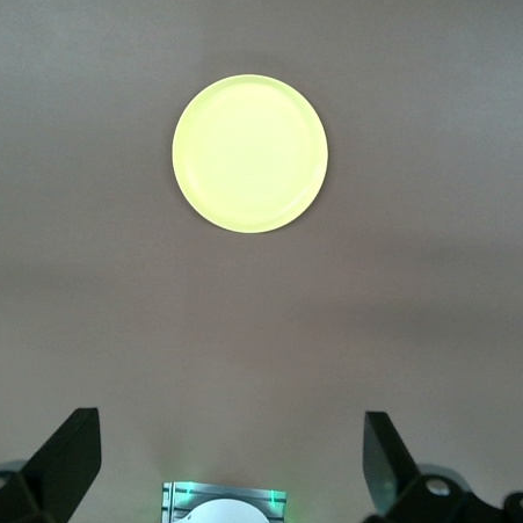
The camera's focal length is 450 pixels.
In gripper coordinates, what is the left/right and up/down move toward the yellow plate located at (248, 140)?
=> 7 millimeters left and 158 millimeters up
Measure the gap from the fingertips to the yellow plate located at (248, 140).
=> 430 millimeters
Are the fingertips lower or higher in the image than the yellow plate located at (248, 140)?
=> lower
